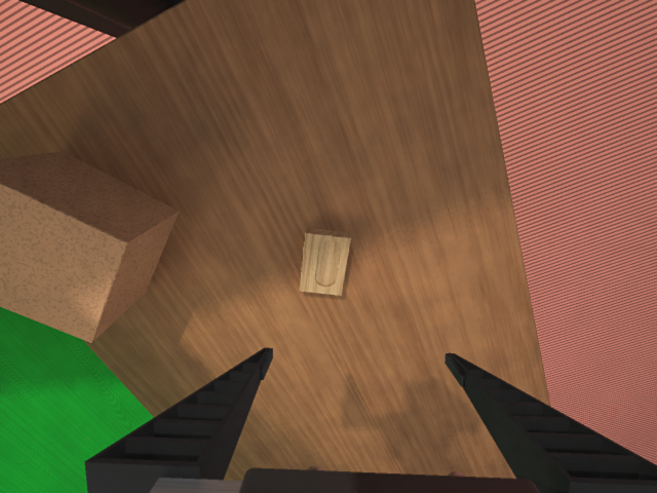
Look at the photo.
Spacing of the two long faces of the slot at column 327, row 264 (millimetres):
25
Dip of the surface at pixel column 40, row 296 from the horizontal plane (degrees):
0
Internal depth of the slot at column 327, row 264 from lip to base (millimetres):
4
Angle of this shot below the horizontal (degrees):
67
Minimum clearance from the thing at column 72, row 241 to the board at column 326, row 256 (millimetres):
138
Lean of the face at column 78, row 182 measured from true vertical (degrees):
0
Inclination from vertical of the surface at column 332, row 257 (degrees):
90
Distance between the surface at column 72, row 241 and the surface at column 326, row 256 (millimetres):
224
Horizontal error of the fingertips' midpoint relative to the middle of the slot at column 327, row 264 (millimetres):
34
